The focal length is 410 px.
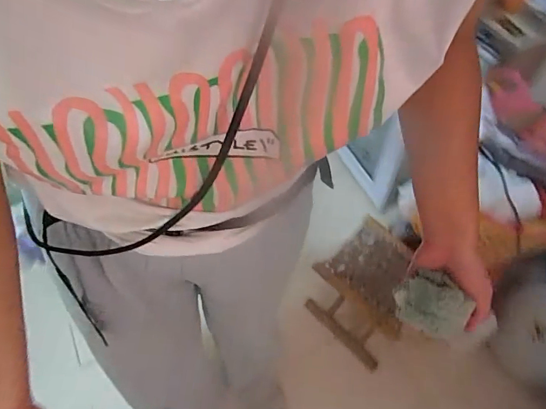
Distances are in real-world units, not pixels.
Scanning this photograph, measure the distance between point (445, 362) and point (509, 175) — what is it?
2.176 feet

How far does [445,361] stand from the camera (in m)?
1.265

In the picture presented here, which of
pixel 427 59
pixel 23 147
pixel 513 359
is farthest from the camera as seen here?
pixel 513 359

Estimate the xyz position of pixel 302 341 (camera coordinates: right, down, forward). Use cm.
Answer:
(10.0, 46.7, 136.1)

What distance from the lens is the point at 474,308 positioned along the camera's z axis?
1.522ft

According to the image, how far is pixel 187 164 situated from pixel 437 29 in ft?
0.583

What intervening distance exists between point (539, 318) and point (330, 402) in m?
0.663

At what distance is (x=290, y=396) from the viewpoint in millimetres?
1271

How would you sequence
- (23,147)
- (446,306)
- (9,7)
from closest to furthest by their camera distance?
(9,7) → (23,147) → (446,306)

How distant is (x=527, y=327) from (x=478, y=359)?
0.222 m

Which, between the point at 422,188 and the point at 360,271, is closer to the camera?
the point at 422,188

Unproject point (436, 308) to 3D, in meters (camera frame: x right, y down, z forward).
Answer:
(0.190, 0.121, 0.460)

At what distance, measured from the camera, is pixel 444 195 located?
1.491 ft

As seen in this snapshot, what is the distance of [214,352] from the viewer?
94.4 centimetres

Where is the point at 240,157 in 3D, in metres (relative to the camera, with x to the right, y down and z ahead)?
(-0.023, -0.033, 0.286)

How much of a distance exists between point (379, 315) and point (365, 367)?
0.312 meters

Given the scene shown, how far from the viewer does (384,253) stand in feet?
3.908

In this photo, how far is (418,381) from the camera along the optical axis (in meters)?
1.260

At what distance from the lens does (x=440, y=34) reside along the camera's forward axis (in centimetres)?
23.3

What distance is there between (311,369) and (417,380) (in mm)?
341

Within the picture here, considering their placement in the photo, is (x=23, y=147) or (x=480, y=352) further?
(x=480, y=352)

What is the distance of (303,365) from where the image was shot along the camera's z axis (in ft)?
4.344

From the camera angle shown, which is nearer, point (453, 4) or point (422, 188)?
point (453, 4)
